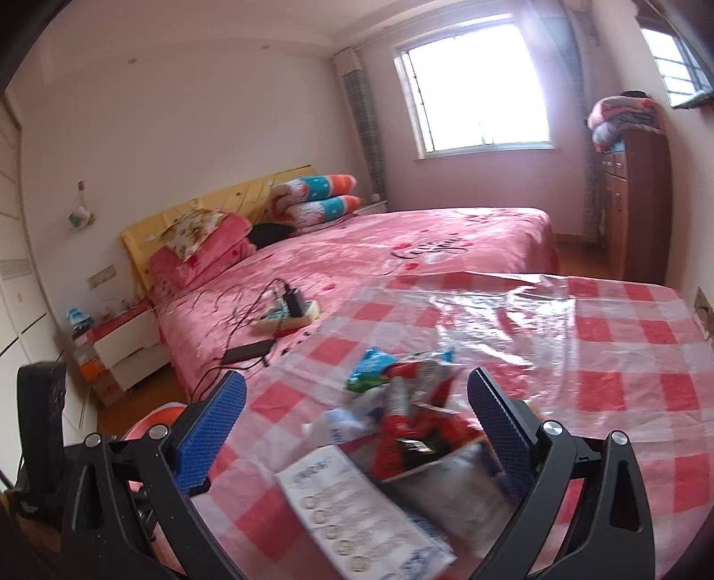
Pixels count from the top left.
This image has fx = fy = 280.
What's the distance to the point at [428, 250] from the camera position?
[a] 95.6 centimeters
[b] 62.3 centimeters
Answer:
a
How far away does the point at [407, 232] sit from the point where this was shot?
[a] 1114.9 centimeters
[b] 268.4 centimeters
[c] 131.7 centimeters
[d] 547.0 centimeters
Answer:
c
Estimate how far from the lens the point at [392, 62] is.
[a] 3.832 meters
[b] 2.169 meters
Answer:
b
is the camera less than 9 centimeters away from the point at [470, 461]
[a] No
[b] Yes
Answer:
a
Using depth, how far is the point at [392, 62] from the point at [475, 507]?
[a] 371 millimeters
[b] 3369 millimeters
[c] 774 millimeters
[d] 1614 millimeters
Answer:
b
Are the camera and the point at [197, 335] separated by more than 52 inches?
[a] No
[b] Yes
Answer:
a
